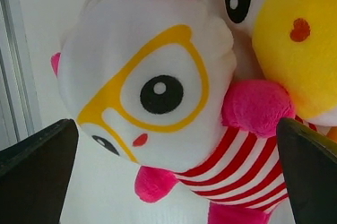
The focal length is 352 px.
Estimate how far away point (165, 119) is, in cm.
18.0
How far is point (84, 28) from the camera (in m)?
0.20
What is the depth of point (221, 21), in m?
0.19
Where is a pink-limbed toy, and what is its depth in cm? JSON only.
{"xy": [151, 82], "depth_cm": 17.3}
